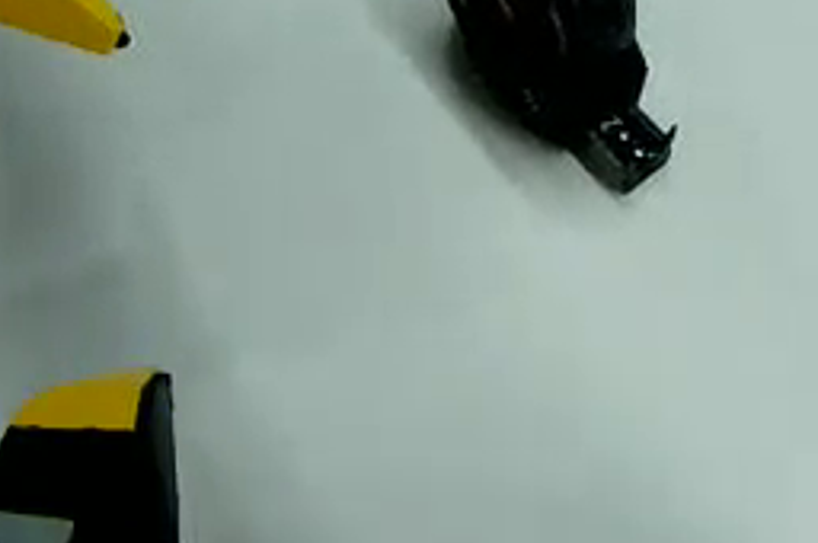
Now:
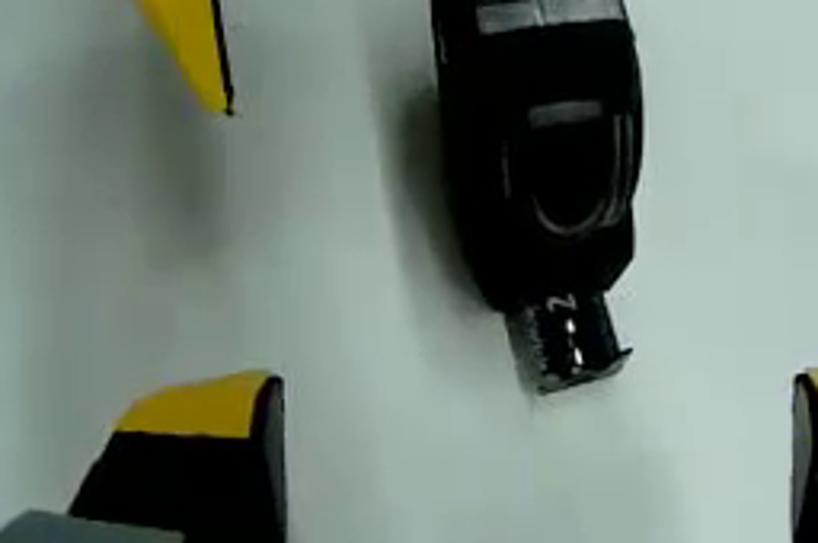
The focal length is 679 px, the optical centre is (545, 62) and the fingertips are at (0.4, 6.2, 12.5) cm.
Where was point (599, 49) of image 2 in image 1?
out of view
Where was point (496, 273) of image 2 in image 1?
[561, 114]
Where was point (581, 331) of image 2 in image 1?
[633, 136]
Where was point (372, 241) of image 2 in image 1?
[451, 141]
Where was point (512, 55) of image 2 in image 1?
out of view
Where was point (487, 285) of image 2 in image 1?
[550, 134]
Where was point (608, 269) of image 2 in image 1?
[634, 86]
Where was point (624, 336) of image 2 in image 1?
[664, 124]
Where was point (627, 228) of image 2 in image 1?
[637, 50]
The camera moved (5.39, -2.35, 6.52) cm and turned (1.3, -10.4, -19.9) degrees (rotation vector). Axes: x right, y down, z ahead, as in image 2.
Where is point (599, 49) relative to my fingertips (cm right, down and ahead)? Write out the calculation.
Match in image 1: out of view, so can't triangulate
Depth ≈ 14.6 cm
Right of the camera = (x − centre x) × depth / focal length = (599 − 545) × 14.6 / 679 = 1.2 cm
Down from the camera = (y − centre y) × depth / focal length = (49 − 62) × 14.6 / 679 = -0.3 cm
Offset = (right, down, depth) − fingertips = (1.2, -0.3, 14.6) − (0.4, 6.2, 12.5) = (0.8, -6.5, 2.1) cm
Between the fingers? no
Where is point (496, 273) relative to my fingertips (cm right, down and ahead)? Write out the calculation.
Match in image 1: (561, 114)
Lens distortion: small
Without the rotation = (561, 114) rotated by (-1.3, 10.4, 19.9) degrees = (662, 154)
Shift in x = 662 − 496 = 166 px
Pixels from centre = 662 − 545 = 117 px
Depth = (focal length × move right − pixels from centre × move ahead) / shift = (679 × 5.39 − 117 × 6.52) / 166 = (3659.81 − 762.84) / 166 = 2896.97 / 166 = 17.5 cm
Right of the camera ≈ -1.3 cm
Down from the camera ≈ 5.6 cm
Offset = (right, down, depth) − fingertips = (-1.3, 5.6, 17.5) − (0.4, 6.2, 12.5) = (-1.7, -0.6, 5.0) cm
Between the fingers? no
